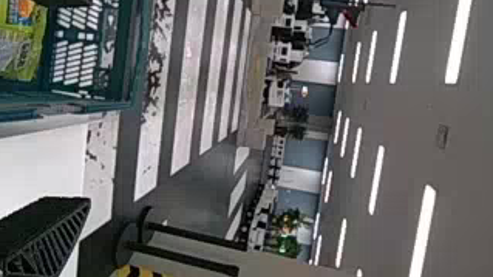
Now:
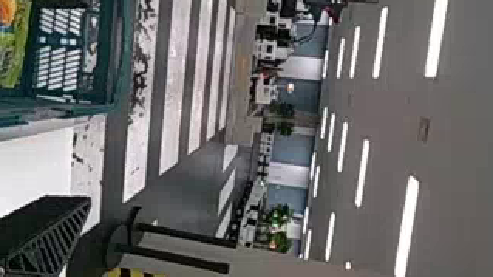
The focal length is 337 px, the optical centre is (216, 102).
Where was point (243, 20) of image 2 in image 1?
[258, 22]
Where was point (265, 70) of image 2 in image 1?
[279, 72]
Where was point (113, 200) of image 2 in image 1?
[124, 198]
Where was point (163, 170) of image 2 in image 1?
[174, 171]
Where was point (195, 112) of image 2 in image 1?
[208, 113]
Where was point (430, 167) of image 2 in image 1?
[448, 176]
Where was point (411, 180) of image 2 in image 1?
[428, 189]
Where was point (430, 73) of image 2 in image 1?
[450, 79]
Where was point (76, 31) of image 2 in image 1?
[94, 26]
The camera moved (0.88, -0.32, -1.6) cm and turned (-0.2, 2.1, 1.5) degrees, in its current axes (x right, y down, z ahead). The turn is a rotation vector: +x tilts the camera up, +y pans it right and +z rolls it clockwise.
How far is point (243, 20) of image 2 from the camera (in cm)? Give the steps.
Same point in image 1: (258, 22)
Lens distortion: small
Corrected for the turn = (258, 22) rotated by (0.2, -2.1, -1.5) degrees = (243, 20)
Parallax in x = 243 − 243 = 0 px, too small to triangulate
Estimated depth ≈ 675.0 cm
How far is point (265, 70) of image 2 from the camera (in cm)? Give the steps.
Same point in image 1: (279, 72)
Lens distortion: small
Corrected for the turn = (279, 72) rotated by (0.2, -2.1, -1.5) degrees = (266, 70)
Parallax in x = 266 − 265 = 1 px, too small to triangulate
Estimated depth ≈ 992.9 cm
